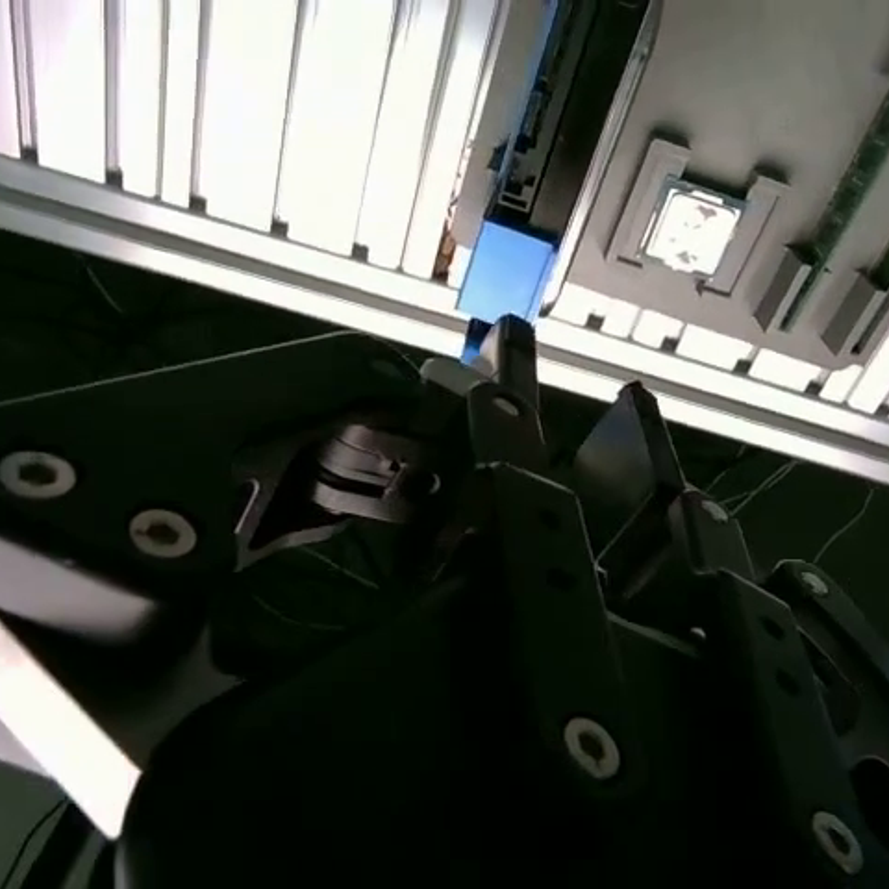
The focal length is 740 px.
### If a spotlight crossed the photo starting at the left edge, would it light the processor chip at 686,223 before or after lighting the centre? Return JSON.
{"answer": "after"}

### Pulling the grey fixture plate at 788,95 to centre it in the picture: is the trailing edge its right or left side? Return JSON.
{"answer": "right"}

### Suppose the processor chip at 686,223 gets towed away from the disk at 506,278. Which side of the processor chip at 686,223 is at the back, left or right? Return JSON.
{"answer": "left"}

